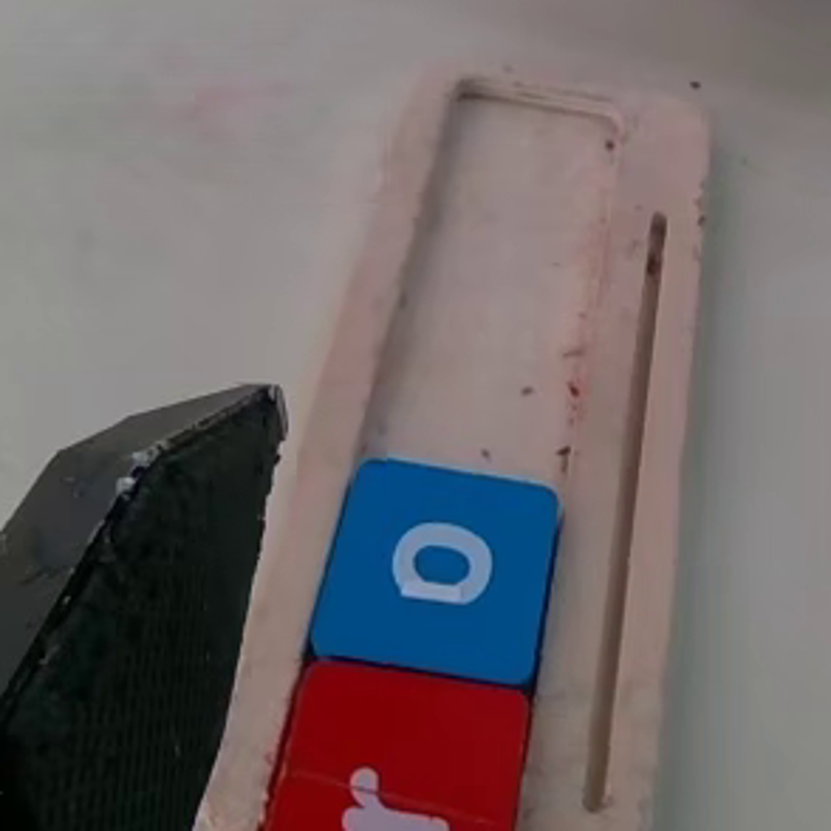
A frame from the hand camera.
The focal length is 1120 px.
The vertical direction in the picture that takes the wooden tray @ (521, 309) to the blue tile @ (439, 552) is down.
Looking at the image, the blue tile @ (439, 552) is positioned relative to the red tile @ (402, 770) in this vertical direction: up.
